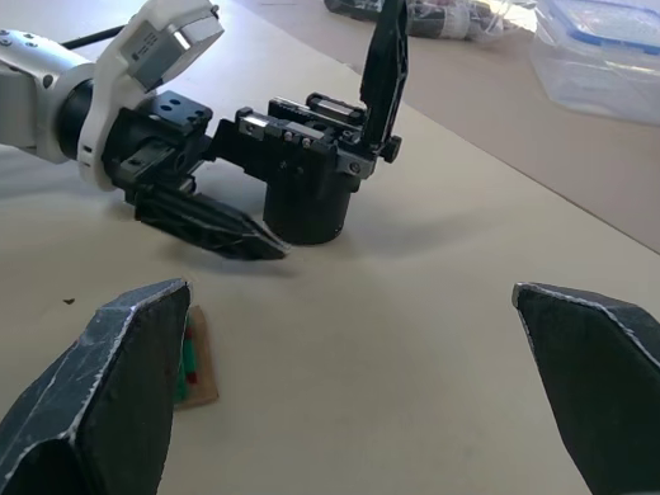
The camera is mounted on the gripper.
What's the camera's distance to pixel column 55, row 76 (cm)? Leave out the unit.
25.2
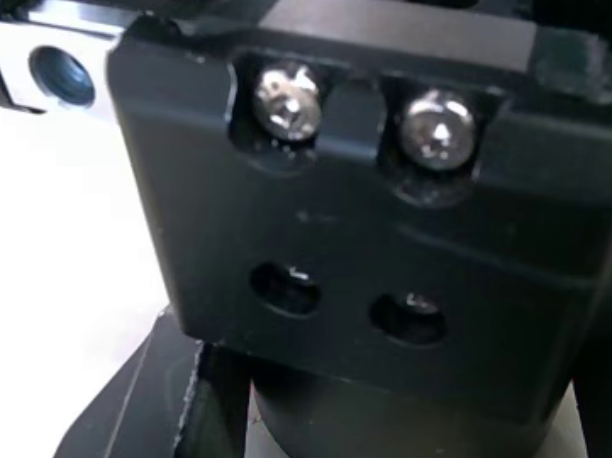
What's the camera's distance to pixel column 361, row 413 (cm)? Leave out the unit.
7.0
